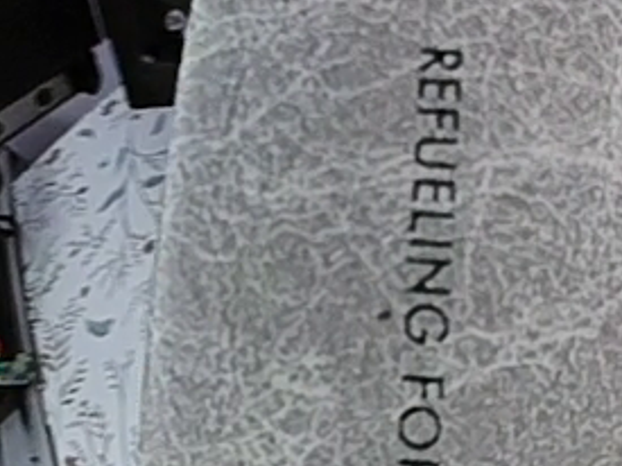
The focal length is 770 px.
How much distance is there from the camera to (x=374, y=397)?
0.243ft

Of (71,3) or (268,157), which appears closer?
(268,157)

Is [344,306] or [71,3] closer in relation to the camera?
[344,306]

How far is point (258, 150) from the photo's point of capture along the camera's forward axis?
8.0 centimetres

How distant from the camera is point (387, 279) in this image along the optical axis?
0.248 feet

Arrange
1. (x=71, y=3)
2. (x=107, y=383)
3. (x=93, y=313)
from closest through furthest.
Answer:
(x=71, y=3) < (x=107, y=383) < (x=93, y=313)

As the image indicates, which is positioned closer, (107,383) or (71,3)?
(71,3)

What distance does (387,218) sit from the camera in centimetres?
7.6

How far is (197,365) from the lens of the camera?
0.08m

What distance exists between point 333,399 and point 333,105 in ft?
0.10

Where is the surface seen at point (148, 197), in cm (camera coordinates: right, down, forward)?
(-11.0, -2.3, 51.3)

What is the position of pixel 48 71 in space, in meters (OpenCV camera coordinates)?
(-0.078, -0.047, 0.216)

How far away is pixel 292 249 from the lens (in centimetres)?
7.8

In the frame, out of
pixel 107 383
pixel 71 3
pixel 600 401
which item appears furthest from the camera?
pixel 107 383

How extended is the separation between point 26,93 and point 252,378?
166mm

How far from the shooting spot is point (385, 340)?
7.5 cm

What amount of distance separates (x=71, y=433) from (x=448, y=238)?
401 mm

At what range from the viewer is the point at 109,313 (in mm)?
467

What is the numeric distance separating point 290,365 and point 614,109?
0.04 meters

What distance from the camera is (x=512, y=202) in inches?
2.93

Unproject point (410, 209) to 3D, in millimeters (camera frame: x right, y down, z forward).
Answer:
(10, -2, 76)
